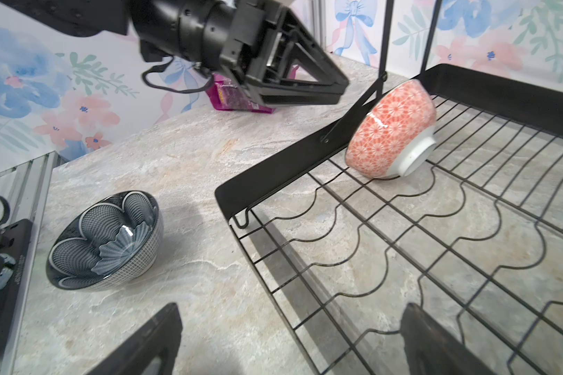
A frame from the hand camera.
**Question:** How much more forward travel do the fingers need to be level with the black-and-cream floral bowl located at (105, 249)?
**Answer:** Around 16.6 cm to go.

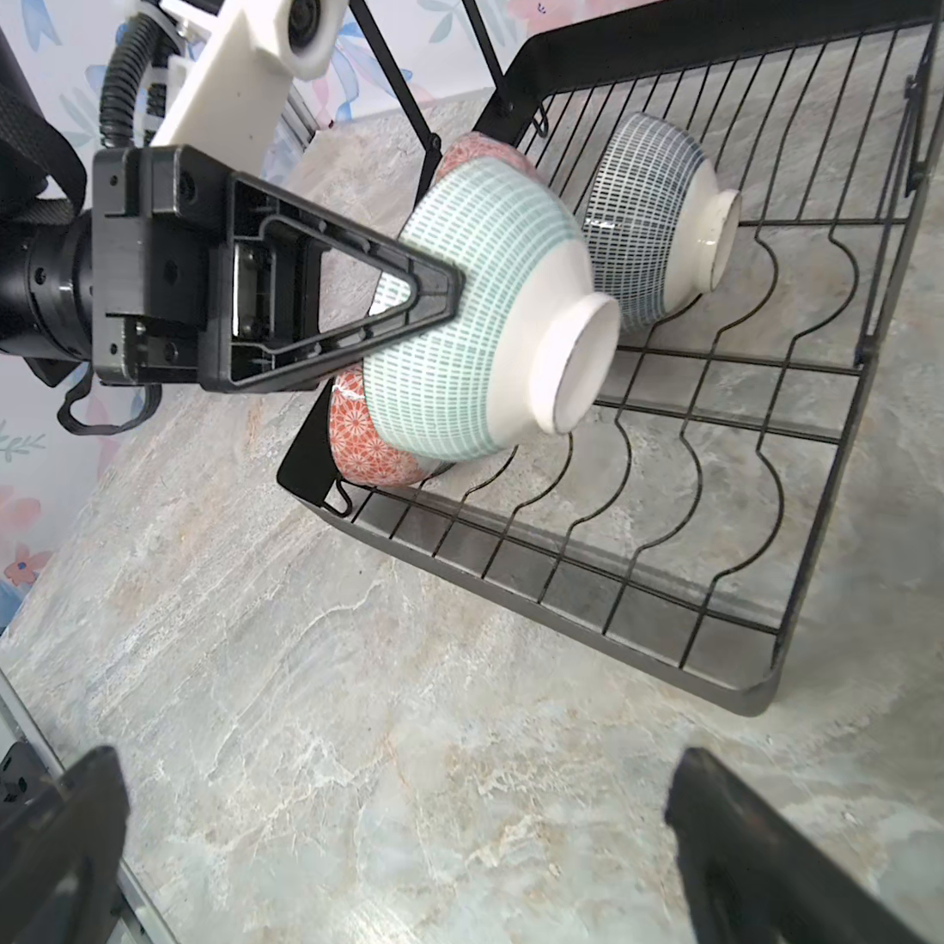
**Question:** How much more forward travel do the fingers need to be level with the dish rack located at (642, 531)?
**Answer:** Around 20.6 cm to go.

